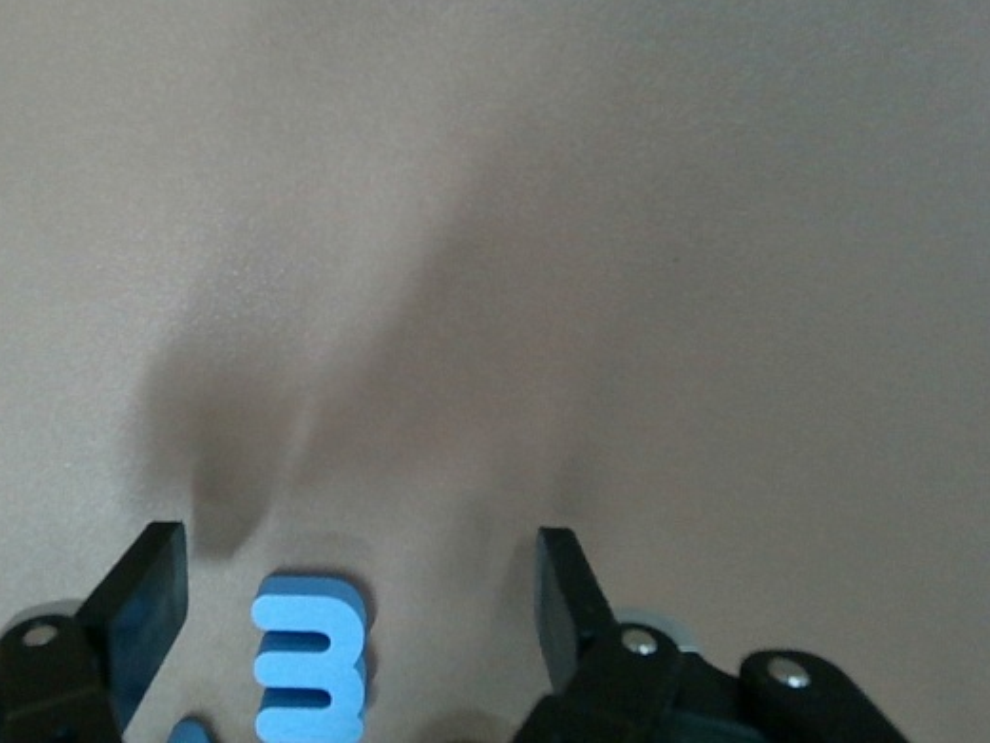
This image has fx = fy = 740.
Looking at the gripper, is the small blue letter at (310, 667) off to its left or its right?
left

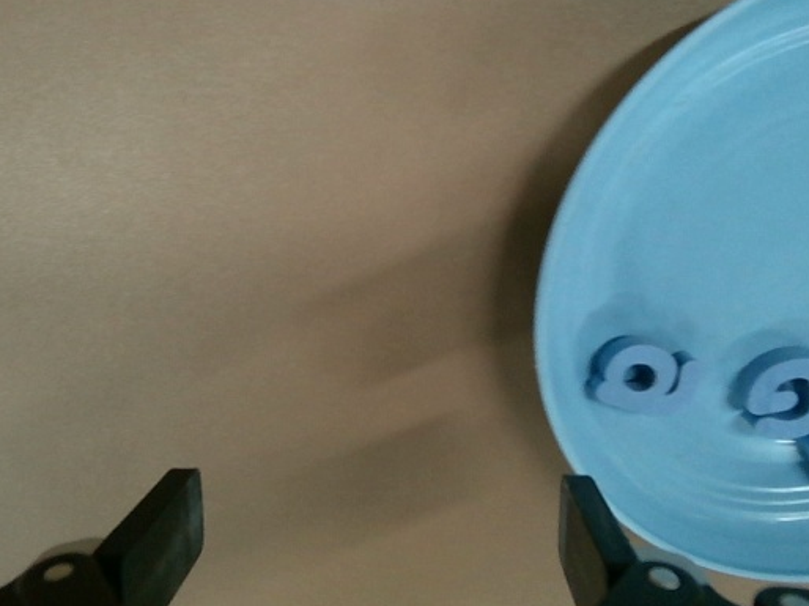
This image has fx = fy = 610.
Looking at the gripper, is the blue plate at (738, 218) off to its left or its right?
right

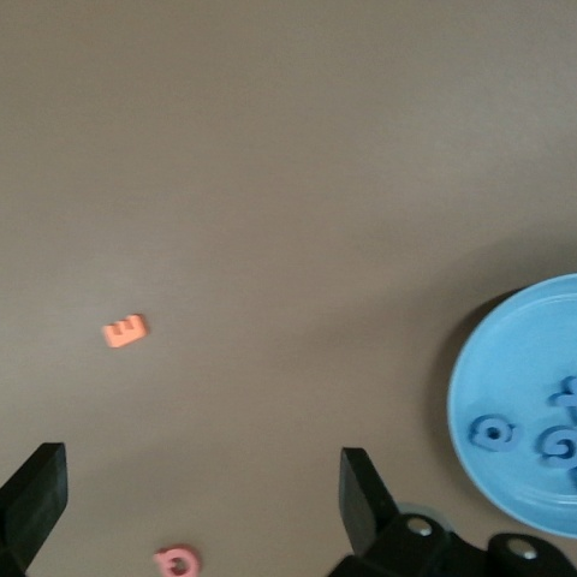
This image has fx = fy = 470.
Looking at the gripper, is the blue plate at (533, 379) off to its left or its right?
right

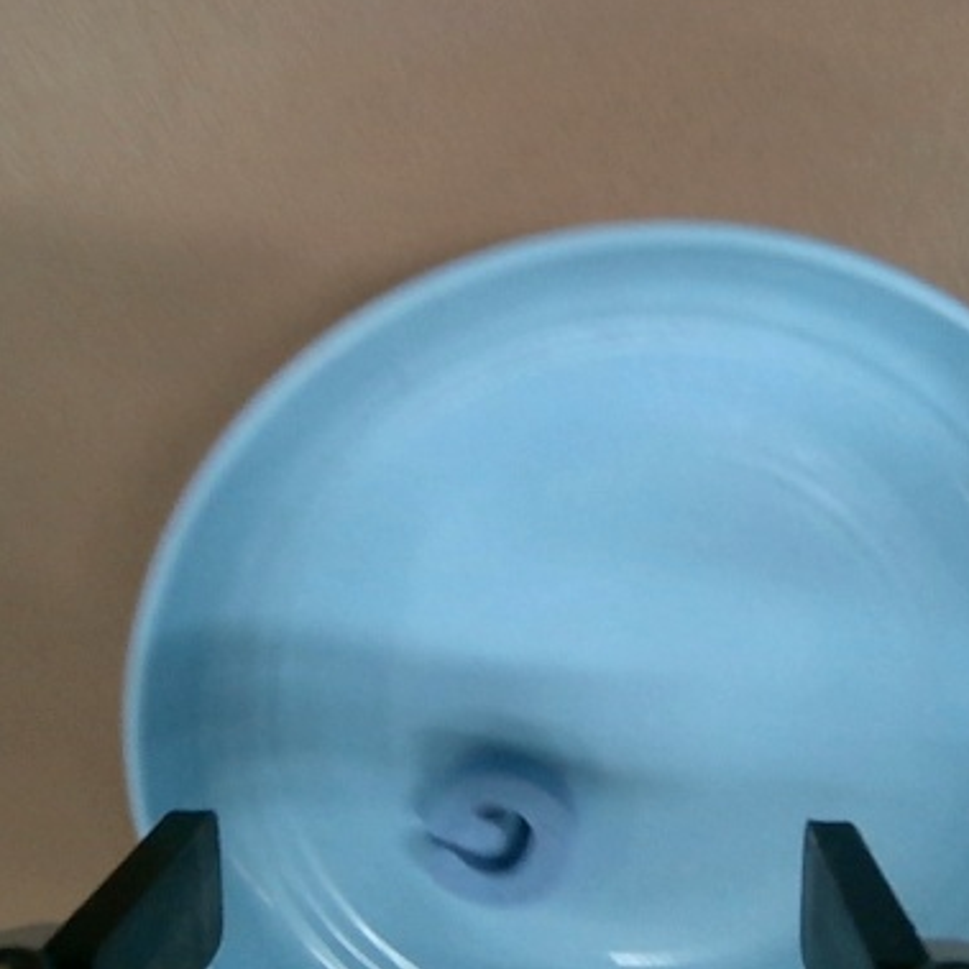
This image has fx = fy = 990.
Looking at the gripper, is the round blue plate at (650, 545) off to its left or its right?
right

